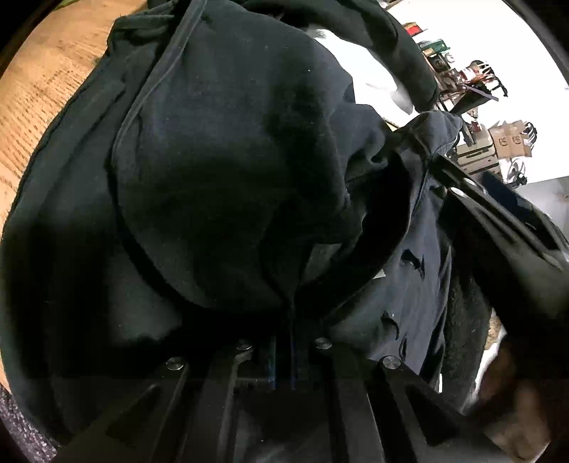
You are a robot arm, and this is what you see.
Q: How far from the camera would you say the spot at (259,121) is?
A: Somewhere near 0.098 m.
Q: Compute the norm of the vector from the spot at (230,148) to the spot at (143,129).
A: Around 0.047 m, point to point.
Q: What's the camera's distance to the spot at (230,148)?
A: Roughly 0.095 m.
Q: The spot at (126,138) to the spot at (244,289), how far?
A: Estimated: 0.098 m.
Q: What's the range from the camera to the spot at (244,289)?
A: 0.103 m or so.
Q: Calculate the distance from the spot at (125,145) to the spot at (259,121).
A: That's roughly 0.070 m.
